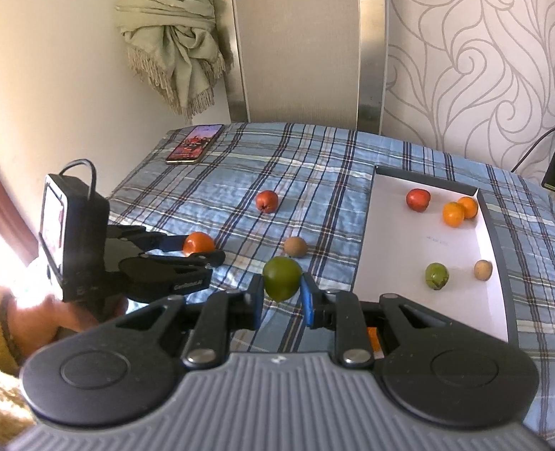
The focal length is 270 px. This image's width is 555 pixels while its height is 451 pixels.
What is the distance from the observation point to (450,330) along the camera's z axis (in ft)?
0.195

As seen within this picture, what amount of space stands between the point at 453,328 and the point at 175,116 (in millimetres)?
745

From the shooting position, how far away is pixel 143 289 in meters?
0.174

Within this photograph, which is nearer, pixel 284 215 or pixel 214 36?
pixel 284 215

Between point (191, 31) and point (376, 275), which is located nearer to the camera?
point (376, 275)

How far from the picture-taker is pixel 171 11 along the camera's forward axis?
0.392 meters

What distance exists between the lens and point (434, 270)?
23.9 centimetres

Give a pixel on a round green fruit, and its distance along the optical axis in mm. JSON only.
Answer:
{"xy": [281, 277], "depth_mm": 143}

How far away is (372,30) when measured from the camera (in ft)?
1.285

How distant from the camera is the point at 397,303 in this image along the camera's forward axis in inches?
3.20

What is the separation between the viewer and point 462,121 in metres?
0.476

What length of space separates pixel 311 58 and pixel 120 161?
499 mm

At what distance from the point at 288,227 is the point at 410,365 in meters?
0.292

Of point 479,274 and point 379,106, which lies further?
point 379,106

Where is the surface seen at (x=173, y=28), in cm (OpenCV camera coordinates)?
(-23.9, -44.6, 44.5)

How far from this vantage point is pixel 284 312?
253 millimetres

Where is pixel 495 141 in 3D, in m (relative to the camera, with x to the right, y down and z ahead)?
(0.535, -0.199, 0.459)

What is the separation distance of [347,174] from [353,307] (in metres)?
0.363
